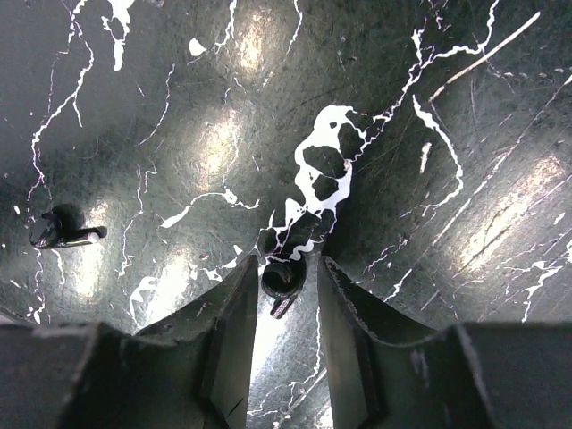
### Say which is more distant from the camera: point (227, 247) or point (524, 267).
point (227, 247)

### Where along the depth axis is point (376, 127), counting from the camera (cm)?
12.3 centimetres

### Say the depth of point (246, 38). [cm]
12.0 centimetres

